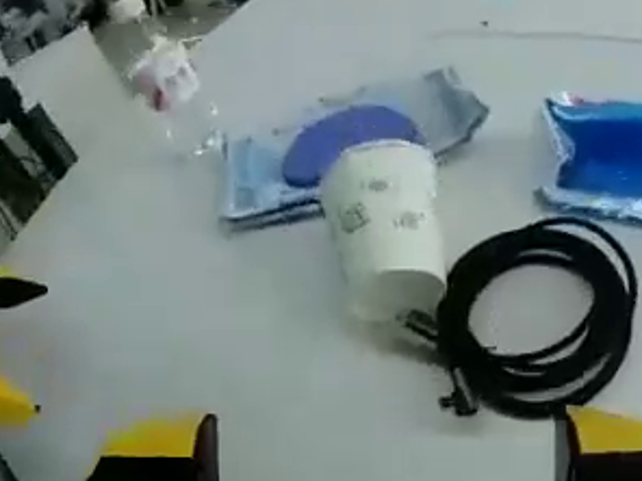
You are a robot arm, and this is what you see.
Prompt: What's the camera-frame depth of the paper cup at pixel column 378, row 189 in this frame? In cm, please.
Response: 23.8 centimeters

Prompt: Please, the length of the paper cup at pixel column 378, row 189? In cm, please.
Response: 9.8 centimeters

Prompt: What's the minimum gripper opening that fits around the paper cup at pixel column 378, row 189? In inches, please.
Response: 2.1 inches

